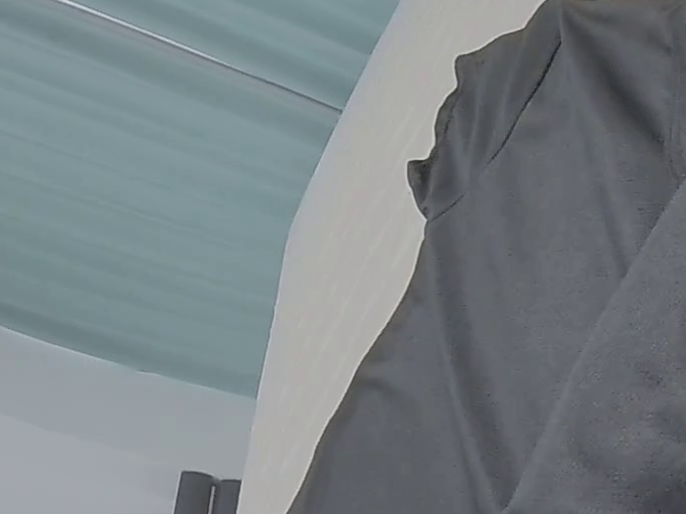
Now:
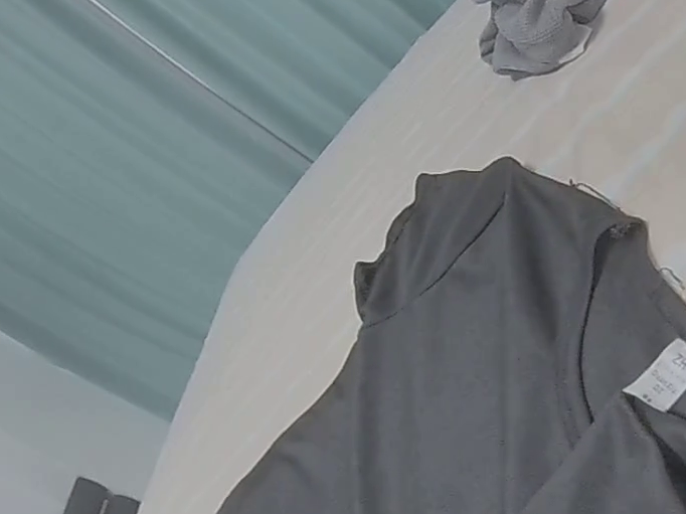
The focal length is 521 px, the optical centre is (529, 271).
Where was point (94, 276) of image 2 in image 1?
[156, 276]
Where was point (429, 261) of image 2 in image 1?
[487, 132]
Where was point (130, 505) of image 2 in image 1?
[233, 485]
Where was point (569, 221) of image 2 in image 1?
[646, 23]
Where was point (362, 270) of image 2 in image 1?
[416, 168]
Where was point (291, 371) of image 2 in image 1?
[361, 299]
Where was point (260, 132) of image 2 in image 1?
[284, 95]
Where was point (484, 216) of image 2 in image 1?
[540, 64]
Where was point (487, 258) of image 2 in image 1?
[555, 100]
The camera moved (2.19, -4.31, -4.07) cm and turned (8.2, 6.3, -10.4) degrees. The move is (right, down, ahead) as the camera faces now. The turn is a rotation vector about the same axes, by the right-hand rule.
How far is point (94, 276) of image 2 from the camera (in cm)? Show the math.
Match in image 1: (156, 276)
Lens distortion: too large to triangulate
Estimated depth ≈ 179.9 cm
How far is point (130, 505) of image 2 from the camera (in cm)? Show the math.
Match in image 1: (233, 485)
Lens distortion: too large to triangulate
Estimated depth ≈ 180.6 cm
